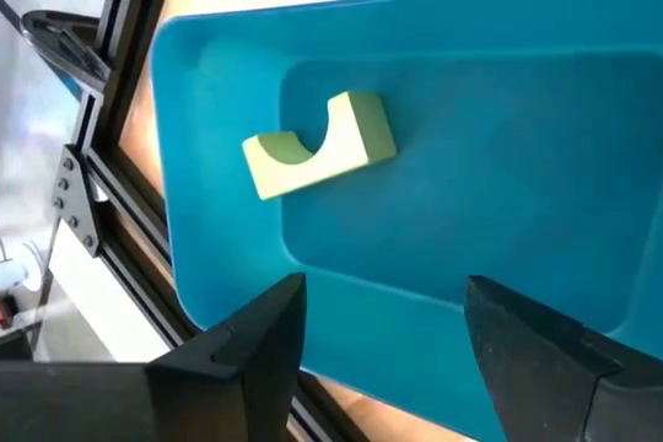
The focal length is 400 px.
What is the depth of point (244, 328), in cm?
7.3
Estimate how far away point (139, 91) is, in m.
0.26
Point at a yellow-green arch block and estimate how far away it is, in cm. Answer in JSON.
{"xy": [285, 167], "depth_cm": 17.3}
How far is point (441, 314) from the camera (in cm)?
18.4
